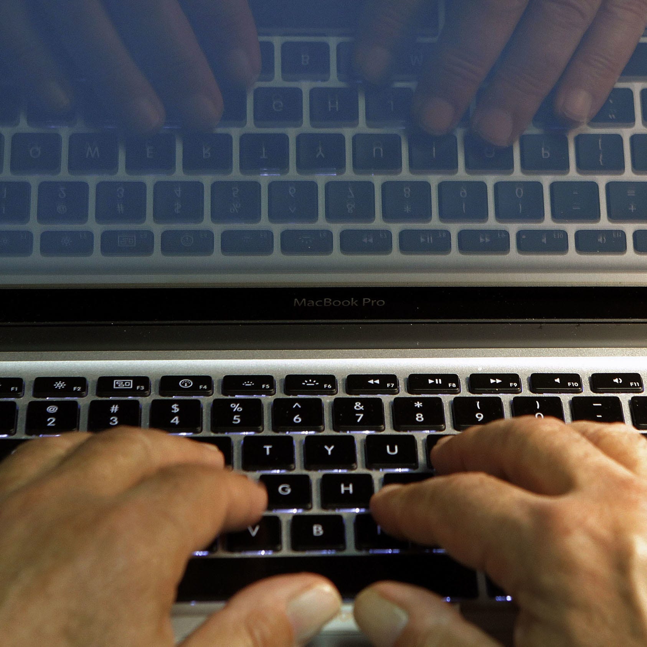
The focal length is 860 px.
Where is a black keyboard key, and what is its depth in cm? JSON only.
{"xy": [333, 568], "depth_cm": 27.3}
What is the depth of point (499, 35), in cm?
29.8
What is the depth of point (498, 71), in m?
0.302
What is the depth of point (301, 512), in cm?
28.2
